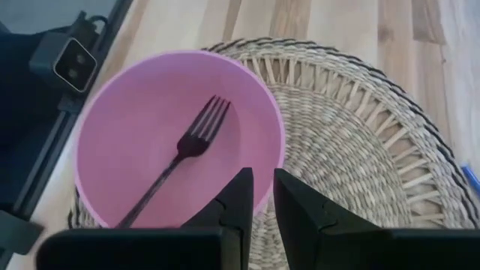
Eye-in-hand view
Q1. Would the test x > width / 2 evaluate to true for the bowl at <135, 150>?
A1. no

Q2. Between saying the bowl at <135, 150> is on the photo's right and saying it is on the photo's left, which is accurate, the first or the second?
A2. the second

